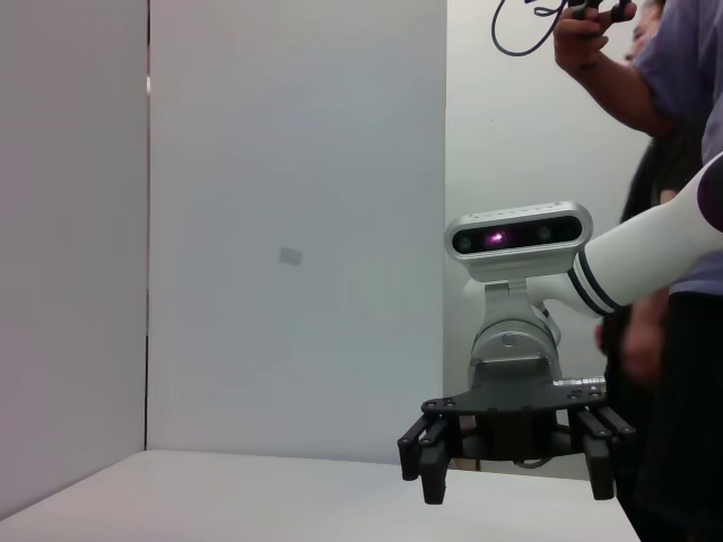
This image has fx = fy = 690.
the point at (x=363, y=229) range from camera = 923 millimetres
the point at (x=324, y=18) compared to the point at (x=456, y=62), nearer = the point at (x=324, y=18)
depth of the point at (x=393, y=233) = 915 millimetres
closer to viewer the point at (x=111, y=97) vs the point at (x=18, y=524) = the point at (x=18, y=524)
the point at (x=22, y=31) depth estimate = 731 millimetres
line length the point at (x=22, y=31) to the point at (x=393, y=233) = 486 millimetres
